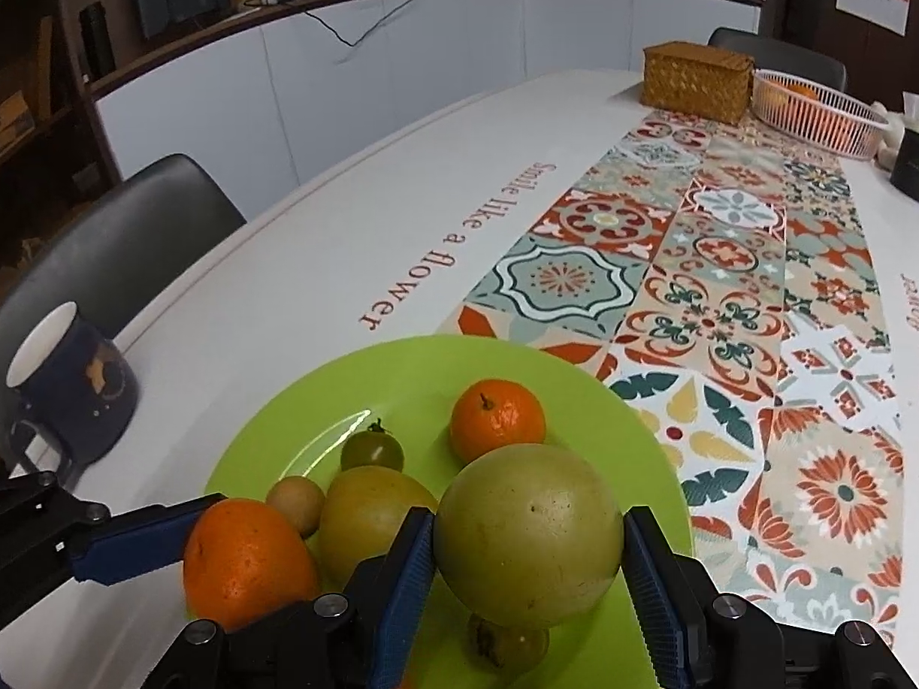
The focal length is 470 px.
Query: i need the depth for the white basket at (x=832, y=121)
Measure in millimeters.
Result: 493 mm
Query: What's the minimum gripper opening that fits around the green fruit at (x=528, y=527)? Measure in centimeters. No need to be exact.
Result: 5 cm
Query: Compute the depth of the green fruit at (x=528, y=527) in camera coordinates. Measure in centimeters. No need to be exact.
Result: 10 cm
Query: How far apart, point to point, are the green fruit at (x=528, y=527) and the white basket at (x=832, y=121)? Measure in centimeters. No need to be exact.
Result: 74 cm
